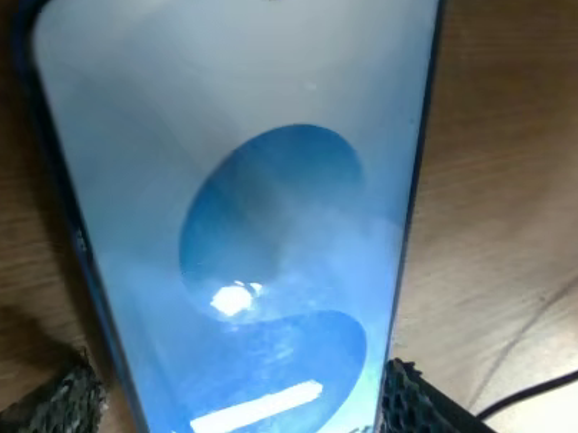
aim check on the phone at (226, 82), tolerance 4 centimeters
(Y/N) N
